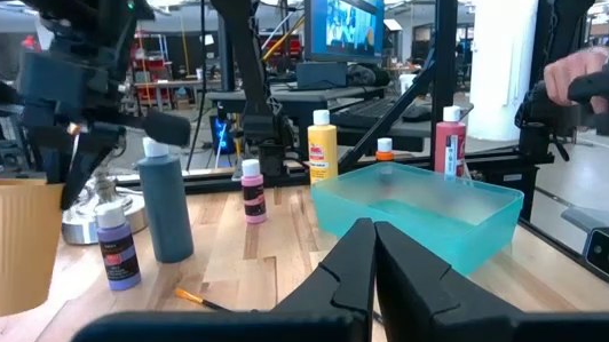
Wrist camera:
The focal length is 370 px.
- Splitting the image down the middle and listing items per half, on which half's list, right or left, does the yellow cup appear?
- Left
- If the camera may only move in a straight line, which of the purple bottle at pixel (113, 228) or the yellow cup is the shorter trip to bump?
- The yellow cup
- If this photo were placed immediately to the left of another photo, would the yellow cup be closer to the join than to this photo's outer edge?
- No
- Should someone who says the purple bottle at pixel (113, 228) appears left of the gripper in the wrist camera view be corrected?
- No
